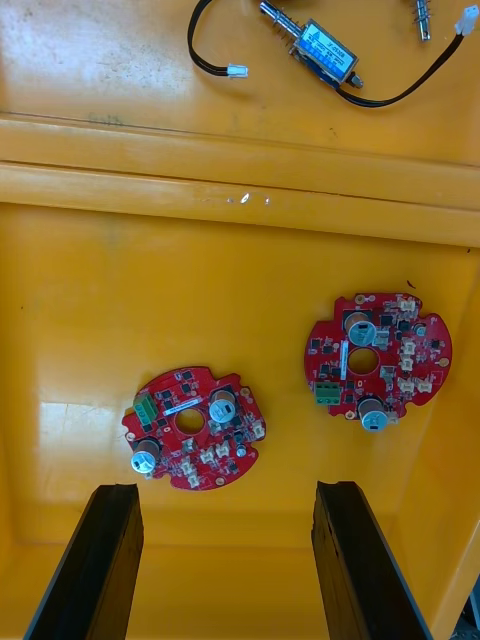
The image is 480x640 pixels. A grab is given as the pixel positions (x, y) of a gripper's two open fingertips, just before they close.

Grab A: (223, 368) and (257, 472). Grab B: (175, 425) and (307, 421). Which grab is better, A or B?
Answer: A

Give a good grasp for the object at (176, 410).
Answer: [[126, 397], [264, 392]]

